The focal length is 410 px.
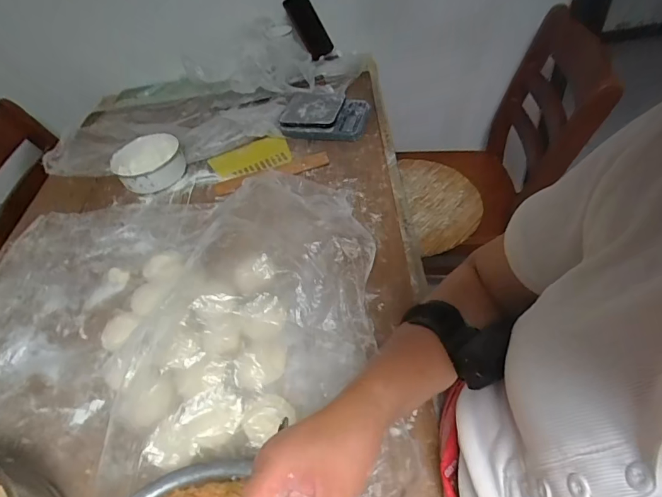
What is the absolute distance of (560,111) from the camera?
1327 mm

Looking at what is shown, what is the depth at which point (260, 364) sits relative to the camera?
0.528 metres

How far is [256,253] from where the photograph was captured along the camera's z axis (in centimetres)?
60.2

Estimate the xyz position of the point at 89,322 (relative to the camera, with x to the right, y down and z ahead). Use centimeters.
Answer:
(-38.1, 11.7, 66.0)

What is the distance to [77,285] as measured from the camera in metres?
0.711

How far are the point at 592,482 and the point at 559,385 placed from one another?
0.164 ft

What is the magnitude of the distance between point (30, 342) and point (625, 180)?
782 millimetres

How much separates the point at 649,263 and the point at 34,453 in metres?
0.681

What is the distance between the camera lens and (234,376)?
0.511m

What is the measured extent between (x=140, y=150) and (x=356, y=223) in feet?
1.742

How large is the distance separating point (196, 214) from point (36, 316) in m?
0.303

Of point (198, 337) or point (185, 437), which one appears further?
point (198, 337)

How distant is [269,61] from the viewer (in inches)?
42.49

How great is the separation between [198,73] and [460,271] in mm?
962

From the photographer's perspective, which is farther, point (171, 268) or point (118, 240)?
point (118, 240)

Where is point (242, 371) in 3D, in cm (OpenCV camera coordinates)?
(-11.1, 15.4, 52.2)

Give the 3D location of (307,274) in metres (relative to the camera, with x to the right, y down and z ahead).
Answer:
(-0.032, 0.036, 0.587)

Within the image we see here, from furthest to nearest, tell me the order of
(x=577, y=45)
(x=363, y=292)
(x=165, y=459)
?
(x=577, y=45), (x=363, y=292), (x=165, y=459)

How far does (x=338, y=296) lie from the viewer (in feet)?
1.946

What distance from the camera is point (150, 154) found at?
0.896m

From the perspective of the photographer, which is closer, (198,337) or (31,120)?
(198,337)

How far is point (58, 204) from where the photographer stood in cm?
86.2

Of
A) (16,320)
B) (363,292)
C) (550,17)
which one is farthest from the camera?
(550,17)
